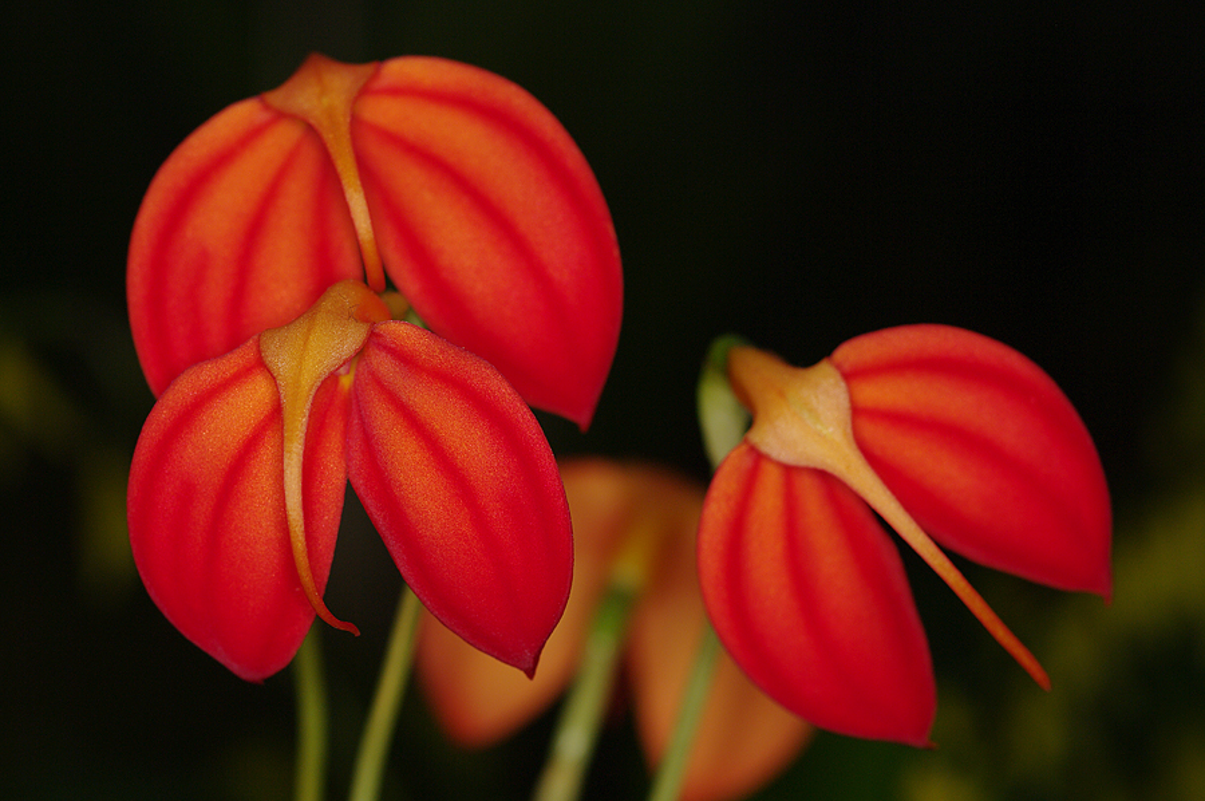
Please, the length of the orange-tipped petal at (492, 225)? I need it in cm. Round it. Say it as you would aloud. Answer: three centimetres
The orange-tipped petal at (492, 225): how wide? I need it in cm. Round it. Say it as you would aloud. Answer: two centimetres
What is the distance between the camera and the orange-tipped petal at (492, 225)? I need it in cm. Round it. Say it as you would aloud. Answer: twelve centimetres
